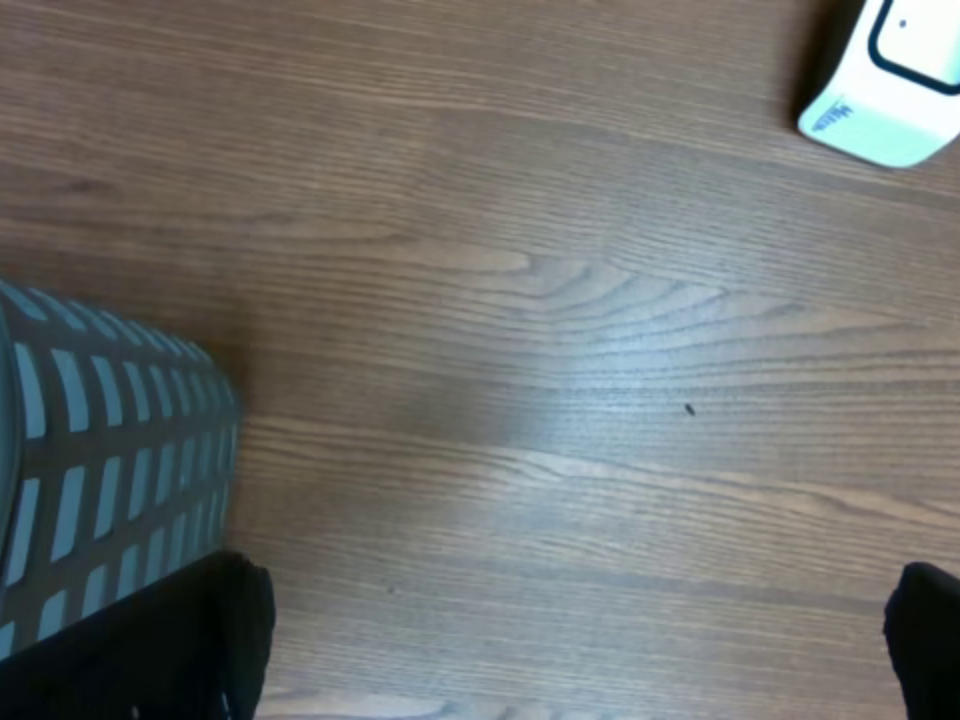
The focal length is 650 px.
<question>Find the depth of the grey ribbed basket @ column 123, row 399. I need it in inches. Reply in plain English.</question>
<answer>Around 8.6 inches.</answer>
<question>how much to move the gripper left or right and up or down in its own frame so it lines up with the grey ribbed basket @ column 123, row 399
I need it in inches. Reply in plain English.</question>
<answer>The gripper should go 6.0 inches to the left and 1.4 inches down.</answer>
